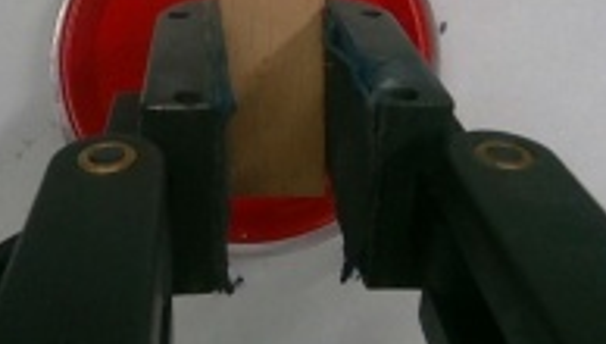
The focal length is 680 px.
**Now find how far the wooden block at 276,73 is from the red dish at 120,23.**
1.9 inches

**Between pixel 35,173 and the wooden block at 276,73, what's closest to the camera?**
the wooden block at 276,73

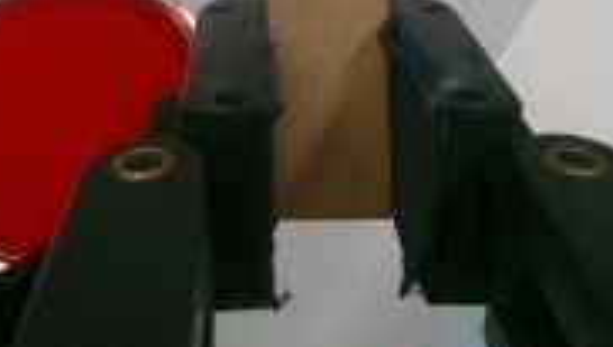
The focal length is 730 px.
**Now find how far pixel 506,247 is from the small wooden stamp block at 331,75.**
1.3 inches

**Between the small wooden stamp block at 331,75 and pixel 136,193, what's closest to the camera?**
pixel 136,193

